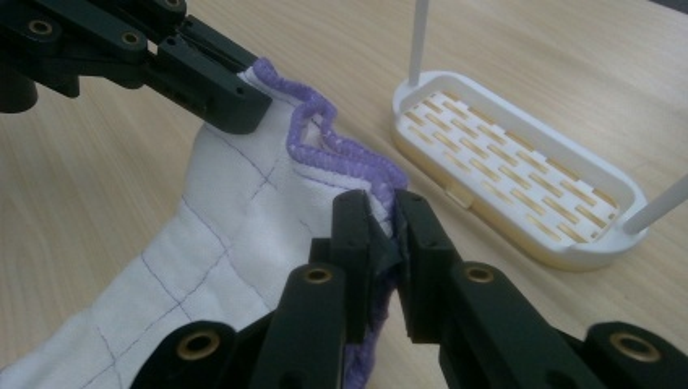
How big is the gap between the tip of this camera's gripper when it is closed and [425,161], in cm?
13.3

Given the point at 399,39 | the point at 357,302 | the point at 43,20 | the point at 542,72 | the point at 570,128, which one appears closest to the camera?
the point at 357,302

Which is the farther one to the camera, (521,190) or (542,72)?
(542,72)

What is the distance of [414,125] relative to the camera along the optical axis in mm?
244

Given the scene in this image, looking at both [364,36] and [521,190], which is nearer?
[521,190]

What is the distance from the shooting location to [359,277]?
0.237 ft

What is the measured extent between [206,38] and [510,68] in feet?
0.817

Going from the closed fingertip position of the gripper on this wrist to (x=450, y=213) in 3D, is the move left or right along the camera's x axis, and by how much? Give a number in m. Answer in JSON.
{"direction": "right", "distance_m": 0.058}

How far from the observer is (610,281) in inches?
7.51

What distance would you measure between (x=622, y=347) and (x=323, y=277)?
0.048 meters

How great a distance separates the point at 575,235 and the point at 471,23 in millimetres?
224

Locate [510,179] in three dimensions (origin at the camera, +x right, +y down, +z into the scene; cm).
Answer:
(10.3, -0.9, 21.6)

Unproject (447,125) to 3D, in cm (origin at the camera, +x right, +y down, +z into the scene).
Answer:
(7.2, -4.8, 24.3)

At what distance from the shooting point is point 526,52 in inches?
11.70

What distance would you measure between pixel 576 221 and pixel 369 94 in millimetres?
169

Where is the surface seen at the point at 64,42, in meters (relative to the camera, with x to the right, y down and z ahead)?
(-0.086, -0.047, 0.108)

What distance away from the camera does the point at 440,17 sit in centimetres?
33.3

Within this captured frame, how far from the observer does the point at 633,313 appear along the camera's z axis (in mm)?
181

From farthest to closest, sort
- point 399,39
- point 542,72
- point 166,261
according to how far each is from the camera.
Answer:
point 399,39 > point 542,72 > point 166,261

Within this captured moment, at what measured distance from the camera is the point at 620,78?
0.895 ft

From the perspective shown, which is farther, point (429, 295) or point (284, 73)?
point (284, 73)

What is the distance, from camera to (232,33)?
34.1 centimetres

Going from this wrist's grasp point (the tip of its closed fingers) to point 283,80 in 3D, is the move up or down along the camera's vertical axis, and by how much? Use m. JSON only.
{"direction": "up", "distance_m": 0.045}

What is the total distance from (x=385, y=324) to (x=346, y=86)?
19.0cm

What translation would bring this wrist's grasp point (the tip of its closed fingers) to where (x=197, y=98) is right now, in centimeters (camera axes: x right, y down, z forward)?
(-5.8, -3.9, 0.6)

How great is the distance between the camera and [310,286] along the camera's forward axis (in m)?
0.063

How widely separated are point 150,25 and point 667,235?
28.2 cm
